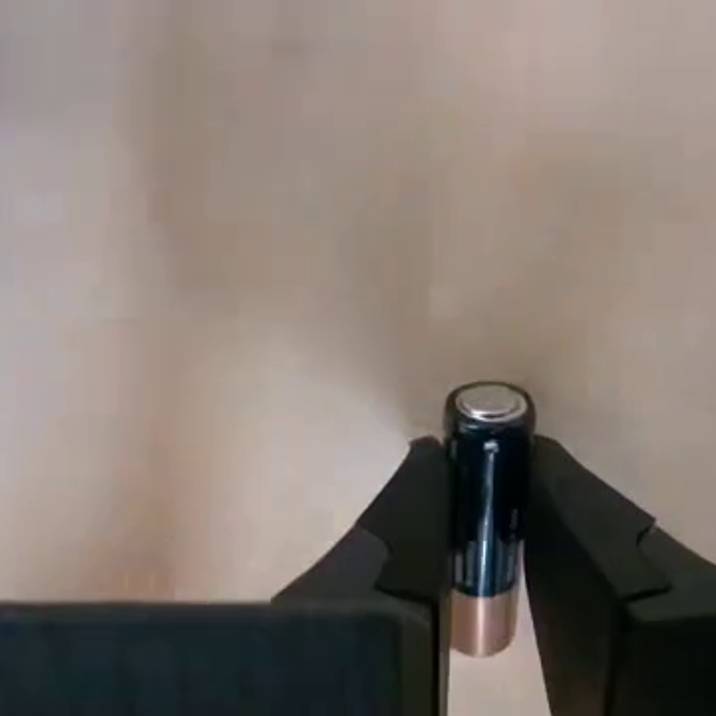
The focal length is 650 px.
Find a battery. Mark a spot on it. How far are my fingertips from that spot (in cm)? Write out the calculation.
Where the fingertips would meet: at (493, 476), depth ≈ 11.0 cm
Battery: at (490, 410), depth ≈ 9.6 cm
Ahead = object depth − fingertip depth = 9.6 − 11.0 = -1.4 cm
Right of the fingertips ≈ -0.2 cm
Down from the fingertips ≈ -1.2 cm
Total distance = √(ahead² + right² + down²) = √((-1.4)² + (-0.2)² + (-1.2)²) = 1.9 cm
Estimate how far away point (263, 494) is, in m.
0.123
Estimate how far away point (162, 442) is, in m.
0.117
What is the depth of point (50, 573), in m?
0.132
